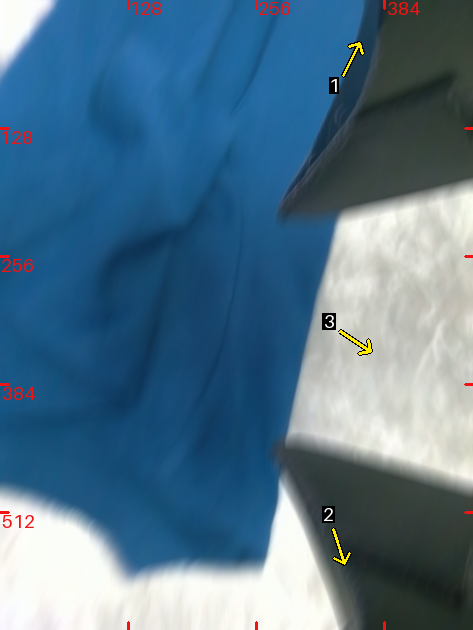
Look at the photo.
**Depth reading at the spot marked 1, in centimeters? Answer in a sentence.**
The distance between the camera and the spot marked 1 comes out to 7.6 centimetres.

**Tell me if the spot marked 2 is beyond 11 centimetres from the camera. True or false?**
False.

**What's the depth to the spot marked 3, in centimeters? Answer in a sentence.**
In camera coordinates, the spot marked 3 has a depth of 25.7 centimetres.

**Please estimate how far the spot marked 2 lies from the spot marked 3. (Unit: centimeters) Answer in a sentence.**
As the crow flies, the spot marked 2 to the spot marked 3 is 19.1 centimetres.

